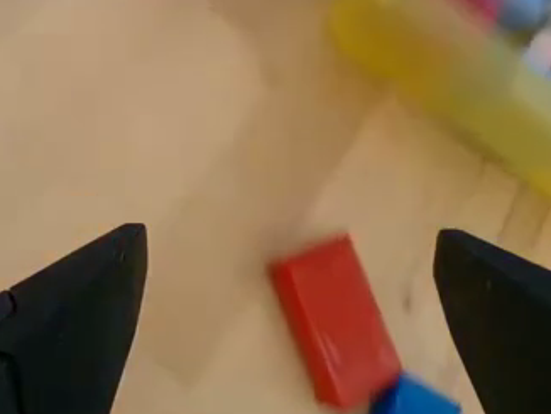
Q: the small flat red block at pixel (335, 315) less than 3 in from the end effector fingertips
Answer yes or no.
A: no
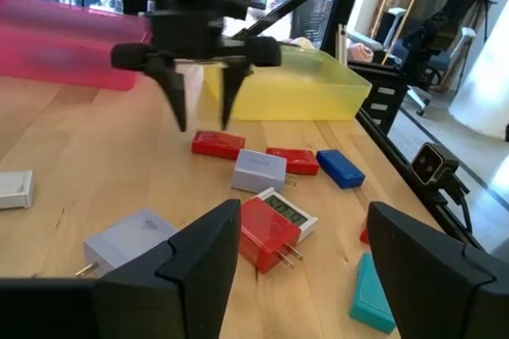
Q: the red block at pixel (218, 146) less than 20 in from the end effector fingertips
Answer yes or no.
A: yes
